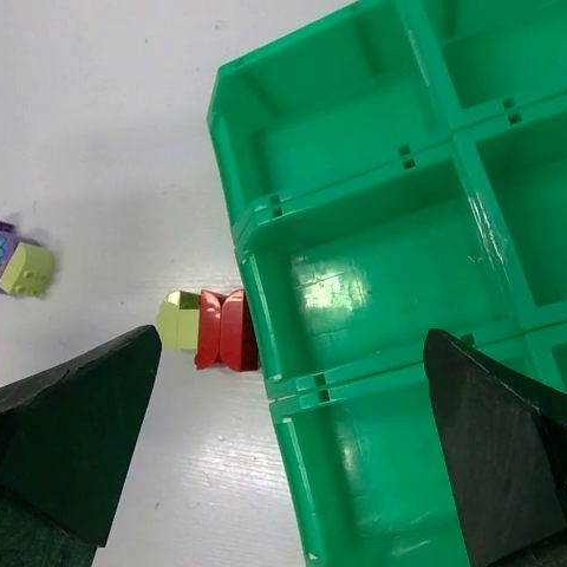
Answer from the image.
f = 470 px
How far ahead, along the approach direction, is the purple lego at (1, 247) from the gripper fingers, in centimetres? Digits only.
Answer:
22.7
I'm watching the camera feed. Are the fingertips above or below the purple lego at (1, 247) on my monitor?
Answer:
below
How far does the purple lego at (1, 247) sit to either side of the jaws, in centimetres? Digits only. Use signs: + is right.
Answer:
-29.1
